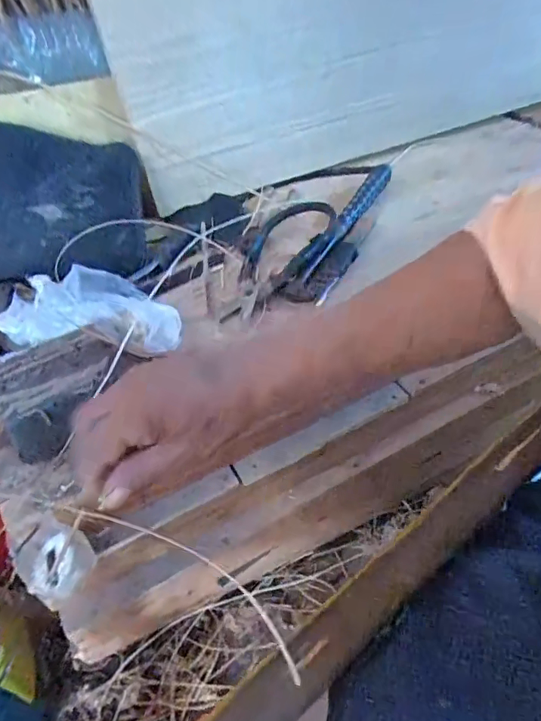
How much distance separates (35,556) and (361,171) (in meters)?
0.681

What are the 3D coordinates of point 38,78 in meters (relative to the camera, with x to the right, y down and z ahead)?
(-0.299, -0.362, 0.638)

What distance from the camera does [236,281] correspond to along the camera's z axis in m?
0.575

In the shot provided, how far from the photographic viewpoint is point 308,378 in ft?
1.726

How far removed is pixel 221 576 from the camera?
0.526 meters

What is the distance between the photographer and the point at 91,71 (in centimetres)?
68.1

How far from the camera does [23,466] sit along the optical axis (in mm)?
408

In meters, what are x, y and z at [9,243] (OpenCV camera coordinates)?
(-0.305, -0.136, 0.572)

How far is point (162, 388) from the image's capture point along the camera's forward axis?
289 mm

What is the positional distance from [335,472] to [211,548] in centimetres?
15.3

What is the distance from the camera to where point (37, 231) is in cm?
56.9

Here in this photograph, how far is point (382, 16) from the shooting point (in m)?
0.607

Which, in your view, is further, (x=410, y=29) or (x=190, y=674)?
(x=410, y=29)

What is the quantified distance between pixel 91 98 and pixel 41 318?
36.9 cm

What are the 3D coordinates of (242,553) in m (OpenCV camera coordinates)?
(-0.029, 0.205, 0.518)

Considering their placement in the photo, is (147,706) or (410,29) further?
(410,29)

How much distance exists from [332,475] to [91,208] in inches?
16.25

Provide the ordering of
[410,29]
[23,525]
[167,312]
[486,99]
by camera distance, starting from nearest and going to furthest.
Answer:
[23,525], [167,312], [410,29], [486,99]

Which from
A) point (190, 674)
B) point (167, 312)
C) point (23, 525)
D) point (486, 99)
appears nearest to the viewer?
point (23, 525)

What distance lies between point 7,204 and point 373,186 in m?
0.462

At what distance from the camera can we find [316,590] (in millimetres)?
650

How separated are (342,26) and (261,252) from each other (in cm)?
29.5

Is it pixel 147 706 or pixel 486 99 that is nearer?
pixel 147 706
